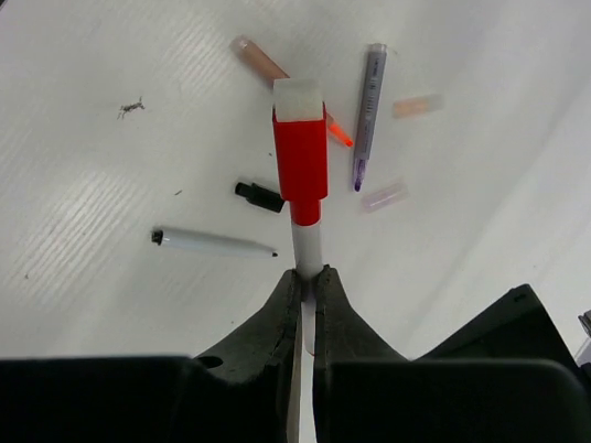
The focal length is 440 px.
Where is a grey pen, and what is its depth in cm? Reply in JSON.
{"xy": [376, 51], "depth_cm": 30.6}
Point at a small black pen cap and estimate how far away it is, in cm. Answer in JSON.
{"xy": [258, 196], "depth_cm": 29.2}
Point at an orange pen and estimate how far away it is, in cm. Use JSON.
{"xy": [251, 54], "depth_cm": 26.5}
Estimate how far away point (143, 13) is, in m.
0.236
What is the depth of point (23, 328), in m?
0.258
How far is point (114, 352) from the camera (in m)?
0.288
